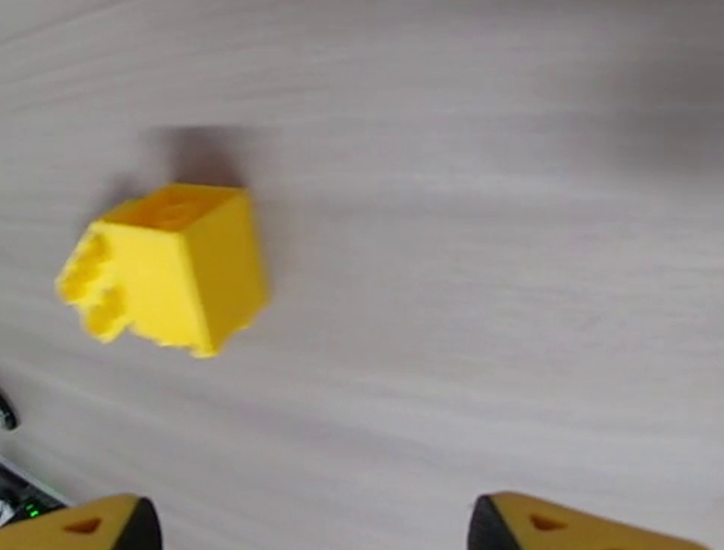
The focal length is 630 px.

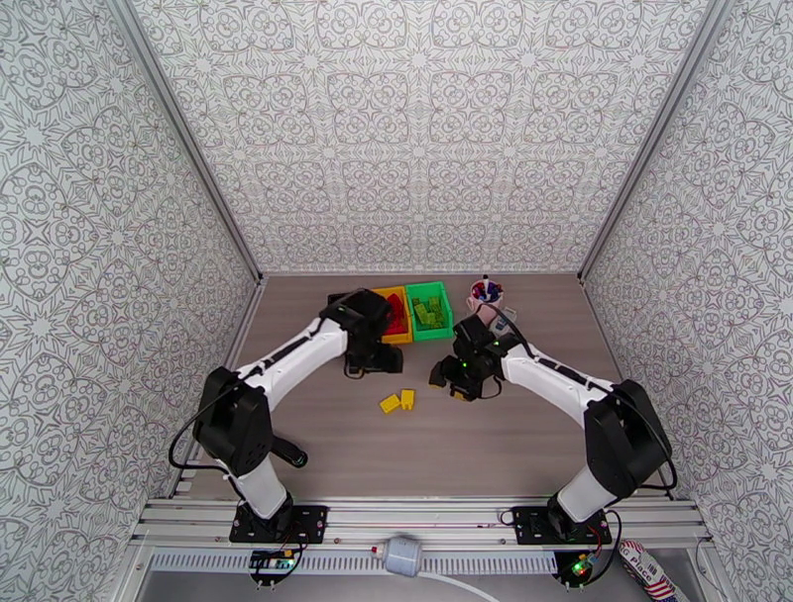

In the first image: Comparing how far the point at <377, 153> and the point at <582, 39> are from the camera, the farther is the point at <377, 153>.
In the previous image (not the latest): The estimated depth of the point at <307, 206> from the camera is 174 mm.
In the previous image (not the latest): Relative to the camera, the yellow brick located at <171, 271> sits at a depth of 164 mm.
